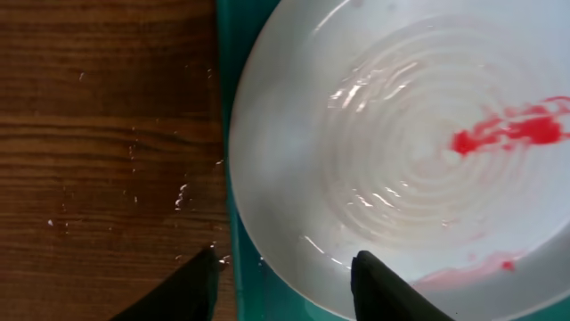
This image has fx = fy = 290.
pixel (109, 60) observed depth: 0.128 m
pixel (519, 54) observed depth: 0.117 m
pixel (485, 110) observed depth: 0.126 m
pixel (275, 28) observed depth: 0.107 m
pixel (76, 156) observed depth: 0.144 m
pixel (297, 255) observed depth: 0.147 m
